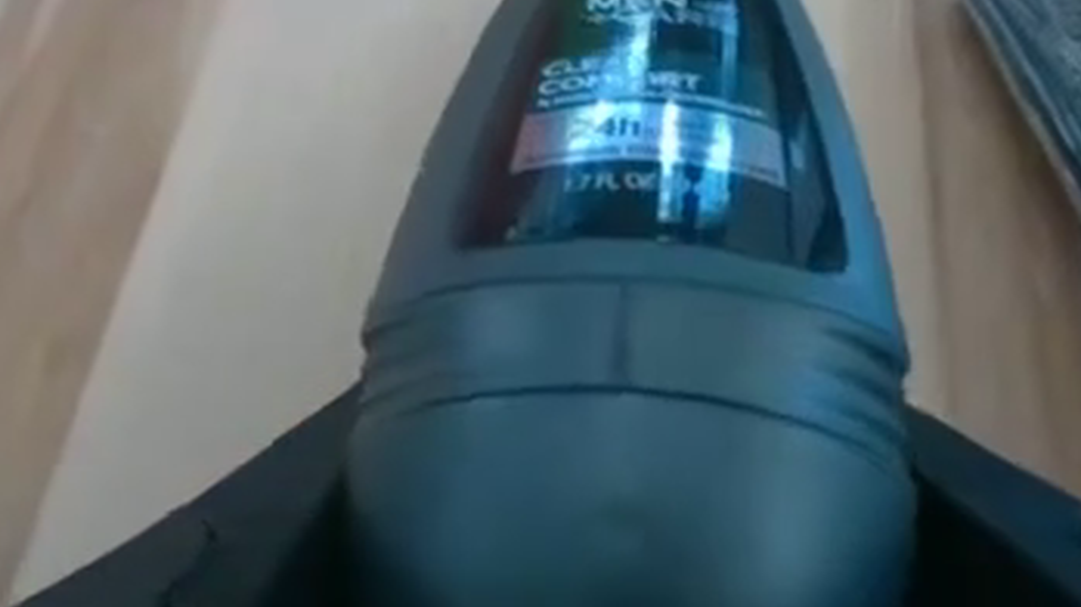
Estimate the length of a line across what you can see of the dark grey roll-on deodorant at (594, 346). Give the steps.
Actual size ≈ 4.2 cm
Edges: (363, 346), (902, 346)
Apparent size = 902 - 363 = 539 px
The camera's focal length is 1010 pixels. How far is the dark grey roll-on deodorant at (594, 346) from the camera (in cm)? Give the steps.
Depth = focal length · actual size / apparent size = 1010 · 4.2 / 539 = 7.9 cm
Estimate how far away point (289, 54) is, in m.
0.133
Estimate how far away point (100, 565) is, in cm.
6.4
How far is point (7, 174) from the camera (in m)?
0.122
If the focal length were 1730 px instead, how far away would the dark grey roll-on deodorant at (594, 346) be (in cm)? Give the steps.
Depth = focal length · actual size / apparent size = 1730 · 4.2 / 539 = 13.5 cm
